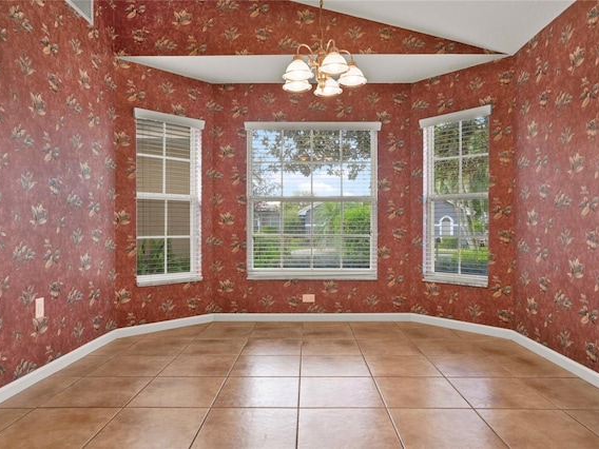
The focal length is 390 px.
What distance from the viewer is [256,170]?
14.1 ft

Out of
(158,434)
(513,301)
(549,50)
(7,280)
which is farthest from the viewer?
(513,301)

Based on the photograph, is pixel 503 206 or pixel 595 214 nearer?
pixel 595 214

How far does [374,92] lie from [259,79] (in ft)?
4.09

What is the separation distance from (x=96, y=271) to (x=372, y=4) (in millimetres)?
3283

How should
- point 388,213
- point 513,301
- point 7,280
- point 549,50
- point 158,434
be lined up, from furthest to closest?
point 388,213
point 513,301
point 549,50
point 7,280
point 158,434

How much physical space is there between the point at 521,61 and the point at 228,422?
368 centimetres

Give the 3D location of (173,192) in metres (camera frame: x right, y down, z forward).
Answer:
(-1.30, -0.33, 4.03)

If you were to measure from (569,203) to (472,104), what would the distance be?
1443 mm

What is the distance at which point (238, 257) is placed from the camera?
14.1ft

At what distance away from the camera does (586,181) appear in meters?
2.60

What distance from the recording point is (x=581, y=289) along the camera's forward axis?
266 cm

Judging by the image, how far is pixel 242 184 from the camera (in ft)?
14.0

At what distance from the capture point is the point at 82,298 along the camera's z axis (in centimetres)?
319

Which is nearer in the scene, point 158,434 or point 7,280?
point 158,434

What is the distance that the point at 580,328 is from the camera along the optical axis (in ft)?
8.77

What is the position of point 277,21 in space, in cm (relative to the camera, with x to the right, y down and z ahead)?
(-20, -188, 358)

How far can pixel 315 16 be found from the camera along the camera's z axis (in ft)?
11.7

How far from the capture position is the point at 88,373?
2.79 metres

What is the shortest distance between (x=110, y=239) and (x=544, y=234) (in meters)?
3.75

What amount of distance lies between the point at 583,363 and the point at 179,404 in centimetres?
271

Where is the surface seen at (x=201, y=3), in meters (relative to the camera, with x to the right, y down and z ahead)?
(-0.90, -2.05, 3.60)

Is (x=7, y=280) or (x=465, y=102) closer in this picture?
(x=7, y=280)
